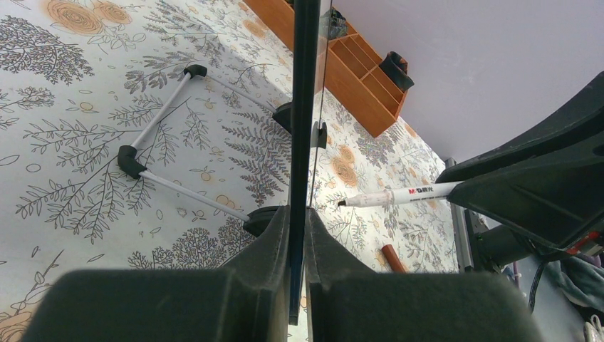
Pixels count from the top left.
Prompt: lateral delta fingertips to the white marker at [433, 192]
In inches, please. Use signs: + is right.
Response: 3.3

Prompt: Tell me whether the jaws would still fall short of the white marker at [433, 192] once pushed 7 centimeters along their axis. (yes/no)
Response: No.

